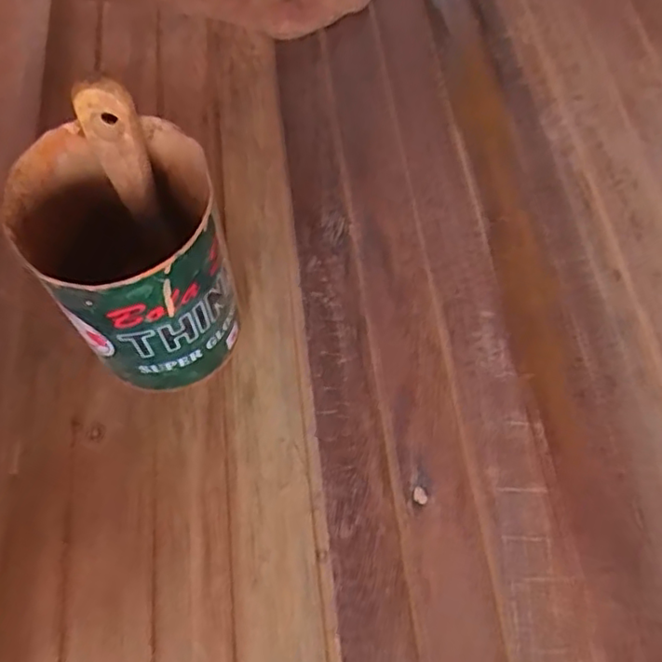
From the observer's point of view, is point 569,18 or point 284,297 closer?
point 284,297

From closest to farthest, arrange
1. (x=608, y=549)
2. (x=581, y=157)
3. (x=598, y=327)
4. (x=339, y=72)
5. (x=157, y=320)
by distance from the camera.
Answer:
1. (x=157, y=320)
2. (x=608, y=549)
3. (x=598, y=327)
4. (x=581, y=157)
5. (x=339, y=72)

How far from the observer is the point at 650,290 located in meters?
0.45

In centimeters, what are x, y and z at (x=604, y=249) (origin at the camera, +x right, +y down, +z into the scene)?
(20.1, -6.0, 45.2)

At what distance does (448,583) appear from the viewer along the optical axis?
0.36 meters

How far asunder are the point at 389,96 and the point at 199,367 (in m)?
0.30

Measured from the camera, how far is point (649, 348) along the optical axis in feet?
1.39

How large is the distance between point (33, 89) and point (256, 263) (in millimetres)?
246

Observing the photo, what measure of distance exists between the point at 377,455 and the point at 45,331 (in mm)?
233

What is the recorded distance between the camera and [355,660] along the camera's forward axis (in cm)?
33.9

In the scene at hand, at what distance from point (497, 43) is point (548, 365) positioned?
307mm

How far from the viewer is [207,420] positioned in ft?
1.29

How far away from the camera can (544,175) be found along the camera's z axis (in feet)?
1.57

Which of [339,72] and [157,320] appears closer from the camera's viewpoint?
[157,320]

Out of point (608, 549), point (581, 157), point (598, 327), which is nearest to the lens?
point (608, 549)

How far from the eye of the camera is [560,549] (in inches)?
14.39

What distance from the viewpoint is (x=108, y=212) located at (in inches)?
14.19

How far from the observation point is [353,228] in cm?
46.1

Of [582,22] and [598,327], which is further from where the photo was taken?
[582,22]

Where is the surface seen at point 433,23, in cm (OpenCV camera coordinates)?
(9.3, -27.9, 56.1)

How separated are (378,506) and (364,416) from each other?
0.06 metres

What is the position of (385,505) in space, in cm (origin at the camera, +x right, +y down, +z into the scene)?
(3.3, 10.6, 37.5)

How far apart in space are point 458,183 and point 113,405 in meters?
0.30
